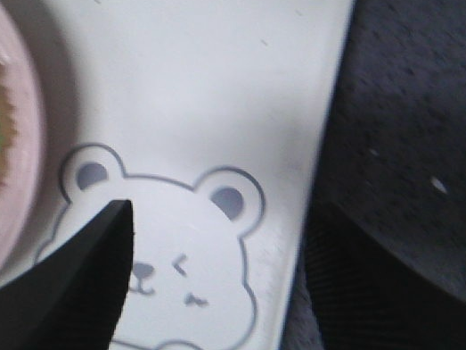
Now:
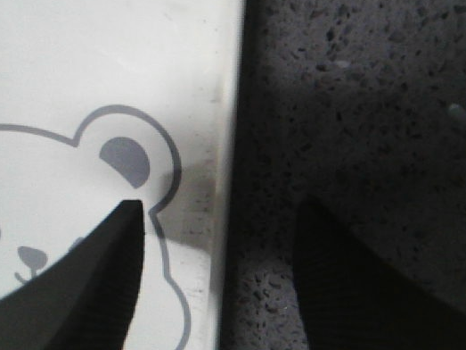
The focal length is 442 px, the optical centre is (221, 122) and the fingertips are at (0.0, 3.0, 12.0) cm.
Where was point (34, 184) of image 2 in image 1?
[158, 218]
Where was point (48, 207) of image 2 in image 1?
[165, 235]
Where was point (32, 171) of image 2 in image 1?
[158, 209]
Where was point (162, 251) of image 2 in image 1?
[243, 265]
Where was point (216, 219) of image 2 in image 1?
[285, 244]
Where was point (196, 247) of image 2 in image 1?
[270, 264]
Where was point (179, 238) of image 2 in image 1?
[258, 257]
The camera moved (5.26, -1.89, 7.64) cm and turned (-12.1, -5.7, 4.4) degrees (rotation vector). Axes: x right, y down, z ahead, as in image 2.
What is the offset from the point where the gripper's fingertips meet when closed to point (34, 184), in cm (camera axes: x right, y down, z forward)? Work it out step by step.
Same point in image 1: (158, 218)
Lens distortion: small
Without the rotation = (158, 218) rotated by (12.1, 5.7, -4.4) degrees = (207, 126)
Disparity in x = 207 - 34 = 173 px
Pixels from centre = 207 - 221 = -14 px
Depth = (focal length × move right - pixels from centre × move ahead) / disparity = (442 × 5.26 - (-14) × 7.64) / 173 = (2324.92 - (-106.96)) / 173 = 2431.88 / 173 = 14.1 cm
Right of the camera = (x - centre x) × depth / focal length = (34 - 221) × 14.1 / 442 = -6.0 cm
Down from the camera = (y - centre y) × depth / focal length = (184 - 122) × 14.1 / 442 = 2.0 cm
From the fingertips = (right, down, depth) - fingertips = (-6.0, 2.0, 14.1) - (0.0, 3.0, 12.0) = (-6.0, -1.0, 2.1) cm
Between the fingers? no
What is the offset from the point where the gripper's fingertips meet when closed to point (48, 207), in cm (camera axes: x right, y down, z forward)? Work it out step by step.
Same point in image 1: (165, 235)
Lens distortion: small
Without the rotation = (165, 235) rotated by (12.1, 5.7, -4.4) degrees = (215, 141)
Disparity in x = 215 - 48 = 167 px
Pixels from centre = 215 - 221 = -6 px
Depth = (focal length × move right - pixels from centre × move ahead) / disparity = (442 × 5.26 - (-6) × 7.64) / 167 = (2324.92 - (-45.84)) / 167 = 2370.76 / 167 = 14.2 cm
Right of the camera = (x - centre x) × depth / focal length = (48 - 221) × 14.2 / 442 = -5.6 cm
Down from the camera = (y - centre y) × depth / focal length = (207 - 122) × 14.2 / 442 = 2.7 cm
From the fingertips = (right, down, depth) - fingertips = (-5.6, 2.7, 14.2) - (0.0, 3.0, 12.0) = (-5.6, -0.3, 2.2) cm
Between the fingers? no
